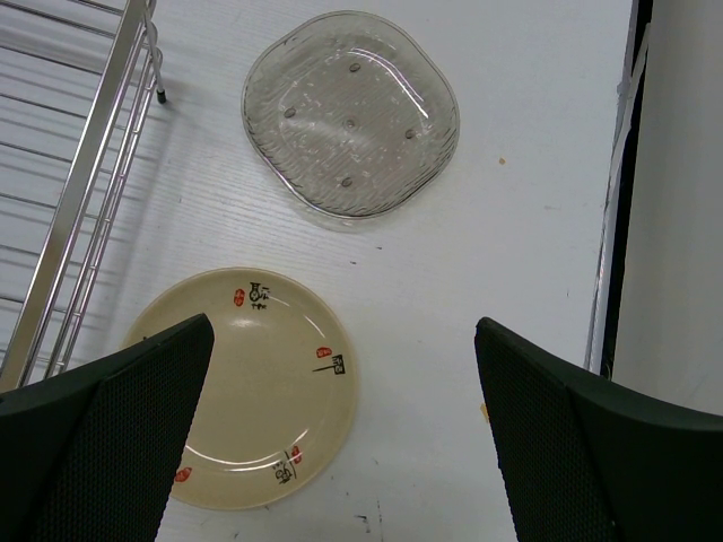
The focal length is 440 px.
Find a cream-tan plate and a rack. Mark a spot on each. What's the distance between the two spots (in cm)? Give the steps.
Cream-tan plate: at (275, 412), depth: about 29.7 cm
Rack: at (71, 53), depth: about 30.5 cm
Difference in the image plane: about 28.6 cm
Depth difference = 30.5 - 29.7 = 0.8 cm
Distance = sqrt(difference in the image plane^2 + depth difference^2) = sqrt(28.6^2 + 0.8^2) = 28.6 cm
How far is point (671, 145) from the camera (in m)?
0.361
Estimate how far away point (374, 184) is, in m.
0.325
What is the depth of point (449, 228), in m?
0.334
